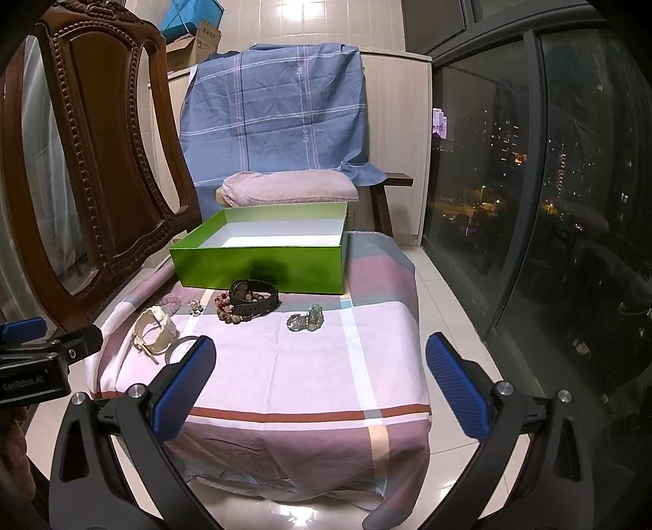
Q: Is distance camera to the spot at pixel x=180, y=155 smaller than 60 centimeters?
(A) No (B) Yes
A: B
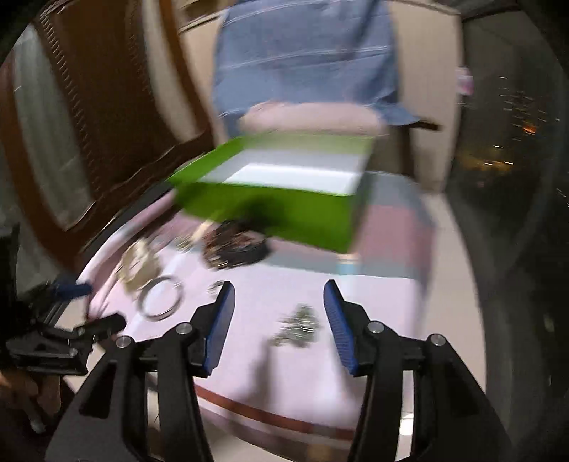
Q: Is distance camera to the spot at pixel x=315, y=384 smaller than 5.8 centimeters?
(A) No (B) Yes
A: A
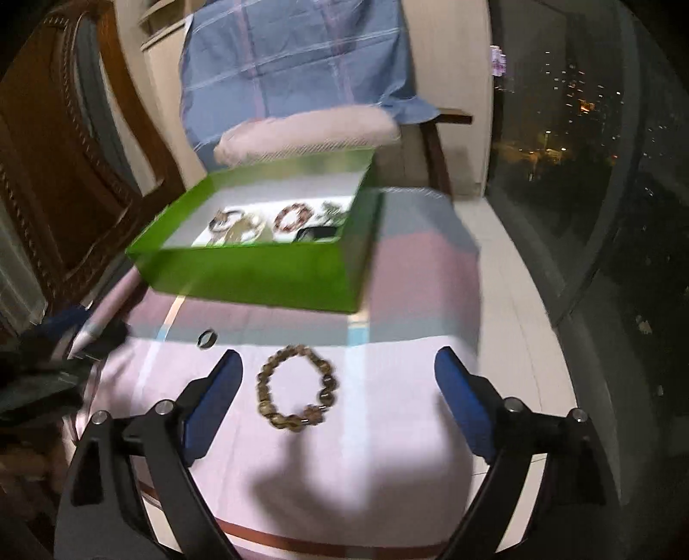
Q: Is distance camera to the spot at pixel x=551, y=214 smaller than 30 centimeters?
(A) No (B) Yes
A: A
